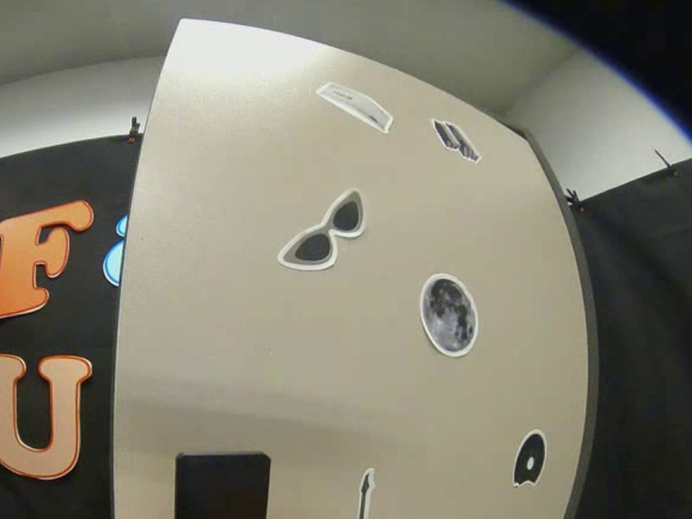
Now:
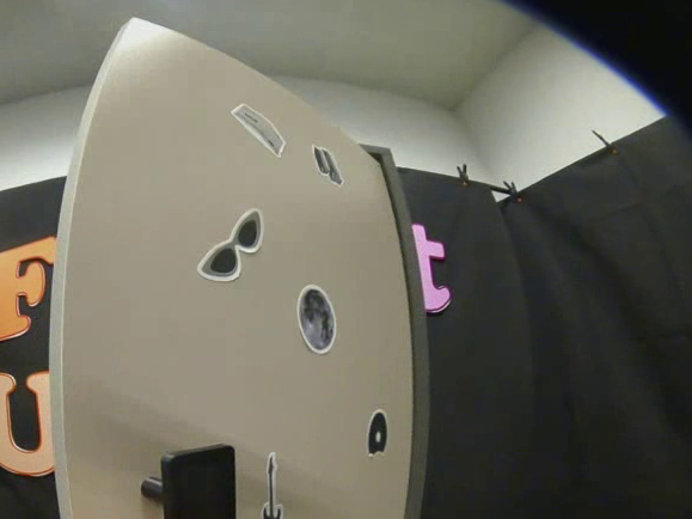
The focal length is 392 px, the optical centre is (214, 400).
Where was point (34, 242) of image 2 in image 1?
[59, 206]
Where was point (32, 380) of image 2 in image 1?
[46, 366]
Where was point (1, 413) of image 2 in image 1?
[7, 402]
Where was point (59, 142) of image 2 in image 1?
[96, 103]
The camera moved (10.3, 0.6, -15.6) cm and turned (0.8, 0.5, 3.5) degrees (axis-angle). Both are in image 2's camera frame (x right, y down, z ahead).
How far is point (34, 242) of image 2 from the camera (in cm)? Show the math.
In image 1: (59, 206)
Lens distortion: too large to triangulate
Depth by eye ≈ 93.0 cm
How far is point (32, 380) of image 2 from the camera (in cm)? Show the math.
In image 1: (46, 366)
Lens distortion: too large to triangulate
Depth by eye ≈ 91.7 cm
